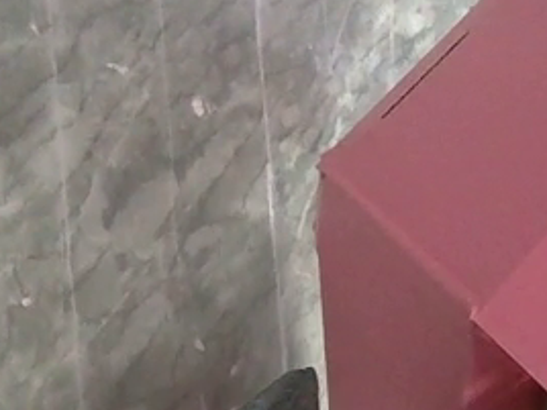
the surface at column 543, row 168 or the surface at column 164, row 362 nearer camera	the surface at column 543, row 168
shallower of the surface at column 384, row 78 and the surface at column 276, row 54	the surface at column 276, row 54
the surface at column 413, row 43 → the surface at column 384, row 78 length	2.5 centimetres
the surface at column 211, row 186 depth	26.9 centimetres
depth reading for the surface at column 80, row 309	23.6 centimetres
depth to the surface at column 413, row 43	35.3 centimetres
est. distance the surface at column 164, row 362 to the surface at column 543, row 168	13.8 centimetres
